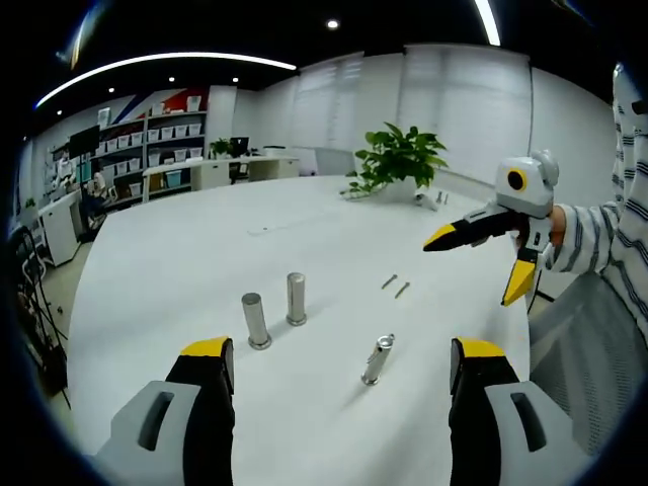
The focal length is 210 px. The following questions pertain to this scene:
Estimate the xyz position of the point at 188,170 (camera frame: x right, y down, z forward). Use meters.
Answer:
(-3.216, -1.686, 3.611)

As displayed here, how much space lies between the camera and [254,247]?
0.407m

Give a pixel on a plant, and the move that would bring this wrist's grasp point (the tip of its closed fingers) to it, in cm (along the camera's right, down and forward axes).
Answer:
(400,156), offset (25.3, -43.5, 68.0)

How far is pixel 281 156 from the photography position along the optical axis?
3340 mm

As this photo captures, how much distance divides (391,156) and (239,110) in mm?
5318

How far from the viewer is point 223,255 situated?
0.363 m

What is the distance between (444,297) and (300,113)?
168.00 inches

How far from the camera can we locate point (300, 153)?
3.753 metres

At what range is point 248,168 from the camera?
363.7cm

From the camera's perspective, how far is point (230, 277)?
0.308 metres

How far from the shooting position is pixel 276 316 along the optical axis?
255mm

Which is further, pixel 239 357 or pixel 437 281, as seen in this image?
pixel 437 281

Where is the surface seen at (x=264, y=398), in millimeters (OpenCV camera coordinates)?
(-67, 137, 154)

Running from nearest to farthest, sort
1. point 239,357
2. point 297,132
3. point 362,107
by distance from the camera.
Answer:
point 239,357 < point 362,107 < point 297,132

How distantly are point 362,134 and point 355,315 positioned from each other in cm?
310.3

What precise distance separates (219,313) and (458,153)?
2.668m

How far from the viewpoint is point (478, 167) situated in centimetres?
193.9

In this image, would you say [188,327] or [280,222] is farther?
[280,222]
